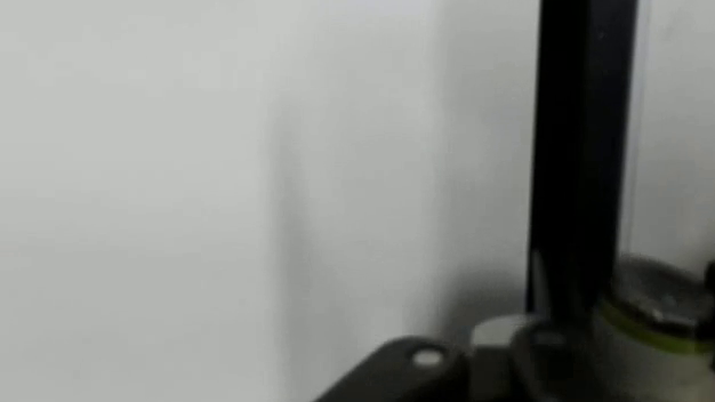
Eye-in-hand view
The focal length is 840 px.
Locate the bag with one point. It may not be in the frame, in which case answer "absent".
absent

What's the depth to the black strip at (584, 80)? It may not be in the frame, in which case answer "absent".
Approximately 15.0 centimeters.

